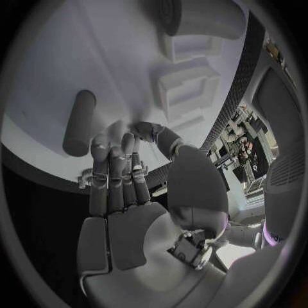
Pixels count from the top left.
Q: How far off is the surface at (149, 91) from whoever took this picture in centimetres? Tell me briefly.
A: The depth at the surface at (149, 91) is 8.2 cm.
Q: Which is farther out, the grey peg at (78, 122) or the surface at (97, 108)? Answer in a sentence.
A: Between the surface at (97, 108) and the grey peg at (78, 122), the one that lies farther from the camera is the surface at (97, 108).
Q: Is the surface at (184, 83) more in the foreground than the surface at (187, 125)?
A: Yes
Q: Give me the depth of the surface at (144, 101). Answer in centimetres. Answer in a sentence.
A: In camera coordinates, the surface at (144, 101) has a depth of 8.9 cm.
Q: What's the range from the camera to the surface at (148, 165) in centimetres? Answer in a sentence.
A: From where the picture was taken, the surface at (148, 165) is about 24.1 cm away.
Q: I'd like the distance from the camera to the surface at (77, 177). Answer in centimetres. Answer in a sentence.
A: From the viewpoint of this photo, the surface at (77, 177) is 16.5 cm away.
